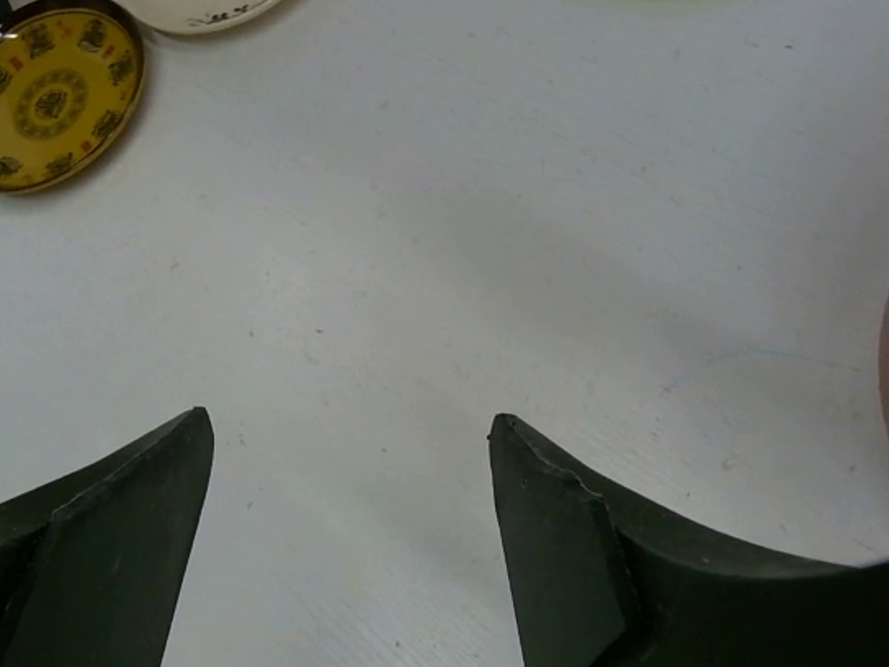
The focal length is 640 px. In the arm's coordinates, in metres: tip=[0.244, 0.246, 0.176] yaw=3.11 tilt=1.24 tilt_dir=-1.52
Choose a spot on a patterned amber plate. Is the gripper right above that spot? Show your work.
Patterned amber plate: at (43, 94)
Where the gripper would land: (440, 507)
Offset right in the image ≈ -0.259 m
Offset up in the image ≈ 0.273 m
Image right, in the arm's axes = (cos(yaw), sin(yaw)) = (cos(3.11), sin(3.11)) = (-1.000, 0.032)
Image up, in the arm's axes = (-sin(yaw), cos(yaw)) = (-0.032, -1.000)
Move = offset right × image right + offset up × image up = -0.259 × (-1.000, 0.032) + 0.273 × (-0.032, -1.000) = (0.250, -0.281) m
Target = tip + move = (0.244, 0.246) + (0.250, -0.281) = (0.494, -0.035) m
Length of the move = √(0.250² + (-0.281)²) = 0.376 m
Lined up (within 0.02 m)? 0.376 ≥ 0.02, so no
